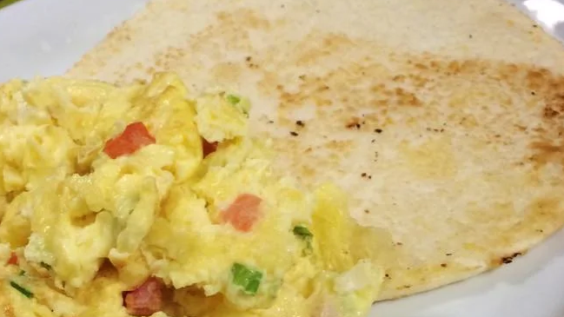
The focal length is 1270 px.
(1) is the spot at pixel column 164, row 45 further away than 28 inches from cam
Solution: No.
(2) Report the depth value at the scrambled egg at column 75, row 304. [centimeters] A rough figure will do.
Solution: ~33 centimeters.
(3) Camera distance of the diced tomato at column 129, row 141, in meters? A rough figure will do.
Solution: ~0.34 meters.
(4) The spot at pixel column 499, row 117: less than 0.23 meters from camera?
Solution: No.
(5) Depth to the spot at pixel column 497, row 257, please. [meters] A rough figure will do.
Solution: ~0.36 meters.
